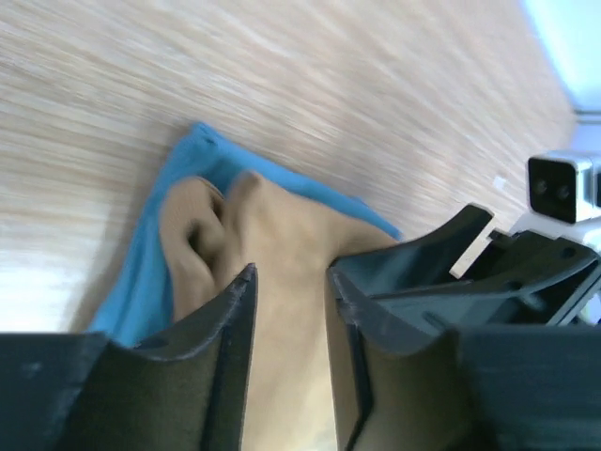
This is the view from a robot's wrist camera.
Am I, at my fingertips, closer than 3.2 cm to the tan cloth near (266, 225)? Answer yes or no.

no

